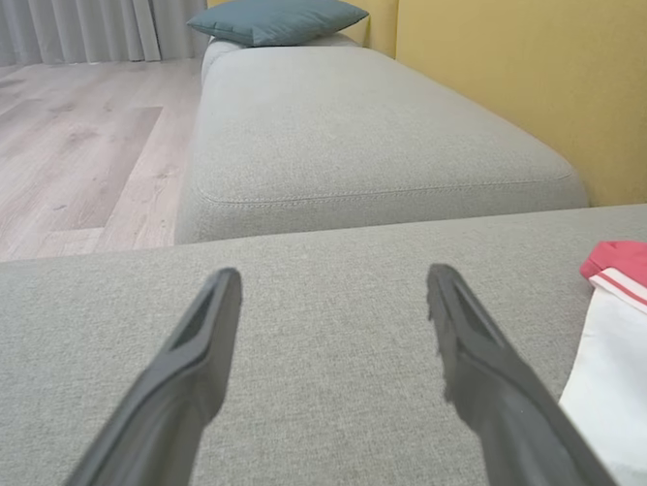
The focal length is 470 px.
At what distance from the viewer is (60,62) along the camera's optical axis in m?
3.34

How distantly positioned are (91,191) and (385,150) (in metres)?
1.08

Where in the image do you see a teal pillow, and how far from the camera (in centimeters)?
(275, 16), 155.3 centimeters

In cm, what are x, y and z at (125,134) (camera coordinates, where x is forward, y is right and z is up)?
(188.1, -78.5, 43.2)

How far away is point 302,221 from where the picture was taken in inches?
22.42

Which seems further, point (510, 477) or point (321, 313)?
point (321, 313)

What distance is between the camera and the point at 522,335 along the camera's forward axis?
0.910 ft

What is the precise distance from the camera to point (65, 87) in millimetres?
2652

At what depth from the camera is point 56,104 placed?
2.33 metres

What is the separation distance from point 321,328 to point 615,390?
15.9 centimetres

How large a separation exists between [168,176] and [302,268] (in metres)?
1.25

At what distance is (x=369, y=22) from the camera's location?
172.0 cm

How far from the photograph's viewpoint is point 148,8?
10.687 ft

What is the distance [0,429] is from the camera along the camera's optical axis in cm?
23.5

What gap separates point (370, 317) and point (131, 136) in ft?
5.93

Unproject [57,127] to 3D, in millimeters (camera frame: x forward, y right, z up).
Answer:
(1979, -1114, 485)

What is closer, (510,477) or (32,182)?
(510,477)

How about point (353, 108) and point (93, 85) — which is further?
point (93, 85)
